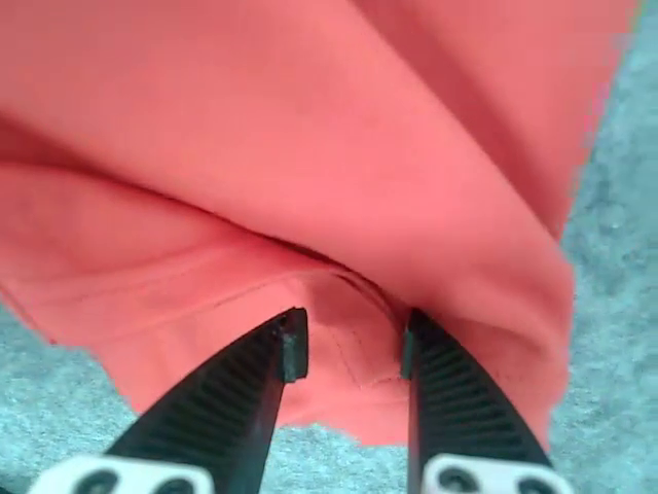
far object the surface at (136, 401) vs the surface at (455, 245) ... the surface at (136, 401)
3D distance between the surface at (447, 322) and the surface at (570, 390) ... 6 centimeters
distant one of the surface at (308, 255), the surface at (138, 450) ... the surface at (308, 255)
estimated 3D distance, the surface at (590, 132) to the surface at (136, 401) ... 17 centimeters
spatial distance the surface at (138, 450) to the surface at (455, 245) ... 9 centimeters
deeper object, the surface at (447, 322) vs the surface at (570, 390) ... the surface at (570, 390)
